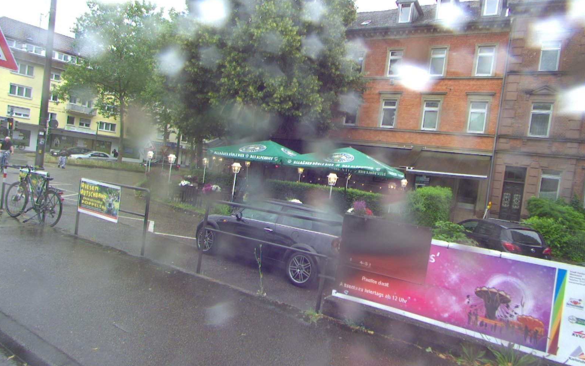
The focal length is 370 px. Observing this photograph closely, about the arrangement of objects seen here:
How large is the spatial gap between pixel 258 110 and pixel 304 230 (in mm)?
12440

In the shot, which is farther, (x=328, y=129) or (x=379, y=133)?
(x=379, y=133)

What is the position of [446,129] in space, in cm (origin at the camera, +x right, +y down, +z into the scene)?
(993, -328, 2351)

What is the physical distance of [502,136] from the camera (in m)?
21.8

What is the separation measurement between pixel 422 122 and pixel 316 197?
967 cm

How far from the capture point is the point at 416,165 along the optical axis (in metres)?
22.3

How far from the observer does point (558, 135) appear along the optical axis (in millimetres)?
20560

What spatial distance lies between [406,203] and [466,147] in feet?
45.1

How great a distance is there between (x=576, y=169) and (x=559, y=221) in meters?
7.39

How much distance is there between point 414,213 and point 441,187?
862cm

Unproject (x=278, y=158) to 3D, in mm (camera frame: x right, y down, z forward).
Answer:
(-576, -937, 14866)

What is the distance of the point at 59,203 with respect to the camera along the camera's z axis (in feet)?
23.4

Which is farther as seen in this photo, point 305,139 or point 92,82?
point 92,82

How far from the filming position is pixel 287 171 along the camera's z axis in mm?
29189

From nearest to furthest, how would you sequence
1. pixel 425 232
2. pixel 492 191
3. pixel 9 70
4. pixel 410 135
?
pixel 9 70 < pixel 425 232 < pixel 492 191 < pixel 410 135

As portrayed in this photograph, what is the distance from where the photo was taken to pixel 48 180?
731 cm

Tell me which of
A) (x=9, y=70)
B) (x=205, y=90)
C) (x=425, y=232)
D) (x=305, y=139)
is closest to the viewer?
(x=9, y=70)

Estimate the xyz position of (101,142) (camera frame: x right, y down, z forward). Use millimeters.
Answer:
(-29491, -5914, 56600)

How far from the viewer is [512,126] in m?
21.6

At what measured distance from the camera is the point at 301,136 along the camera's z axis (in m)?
28.6

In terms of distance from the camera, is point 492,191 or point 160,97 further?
point 160,97

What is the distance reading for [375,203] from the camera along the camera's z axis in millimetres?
18403

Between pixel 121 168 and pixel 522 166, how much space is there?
33.5 meters
